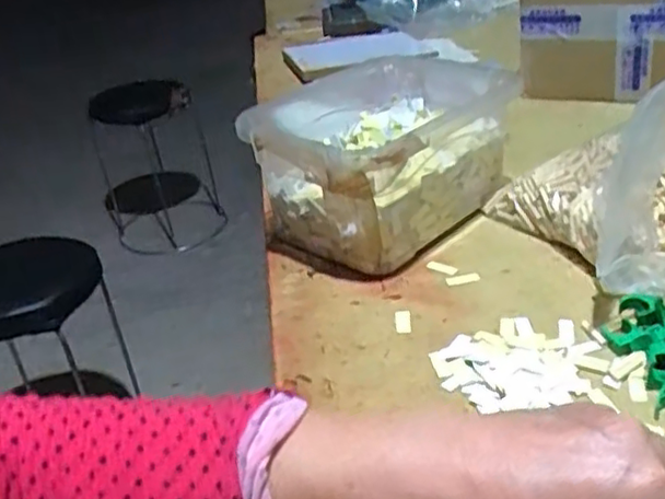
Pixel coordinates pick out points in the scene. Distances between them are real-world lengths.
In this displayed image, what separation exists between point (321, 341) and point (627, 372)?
220 mm

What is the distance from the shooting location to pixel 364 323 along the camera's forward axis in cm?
56.2

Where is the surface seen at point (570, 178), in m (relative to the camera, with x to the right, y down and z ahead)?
(0.214, -0.064, 0.632)

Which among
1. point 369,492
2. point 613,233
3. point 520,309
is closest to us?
point 369,492

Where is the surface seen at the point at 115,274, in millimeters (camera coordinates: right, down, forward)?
(-607, 69, 2026)

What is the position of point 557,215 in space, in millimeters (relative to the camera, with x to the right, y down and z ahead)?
(194, -30, 607)

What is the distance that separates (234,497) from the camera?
30.9cm

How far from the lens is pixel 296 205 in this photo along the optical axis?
2.116ft

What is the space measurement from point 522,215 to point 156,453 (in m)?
0.433

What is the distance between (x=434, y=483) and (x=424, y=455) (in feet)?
0.040

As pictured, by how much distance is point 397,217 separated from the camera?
0.596m

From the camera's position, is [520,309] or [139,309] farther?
[139,309]

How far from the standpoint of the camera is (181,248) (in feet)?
6.838

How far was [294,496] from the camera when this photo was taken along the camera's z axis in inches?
12.07

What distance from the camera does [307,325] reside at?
561 mm

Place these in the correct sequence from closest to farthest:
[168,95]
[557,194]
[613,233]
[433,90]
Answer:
[613,233] → [557,194] → [433,90] → [168,95]

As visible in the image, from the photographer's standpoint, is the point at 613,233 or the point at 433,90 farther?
the point at 433,90

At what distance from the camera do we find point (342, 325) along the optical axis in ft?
1.837

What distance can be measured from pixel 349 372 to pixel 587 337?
17.6 centimetres

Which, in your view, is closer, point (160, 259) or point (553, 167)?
point (553, 167)

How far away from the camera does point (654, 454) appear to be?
30.7 centimetres

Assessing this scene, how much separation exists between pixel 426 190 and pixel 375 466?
34.6cm

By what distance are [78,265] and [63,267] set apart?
0.023 m
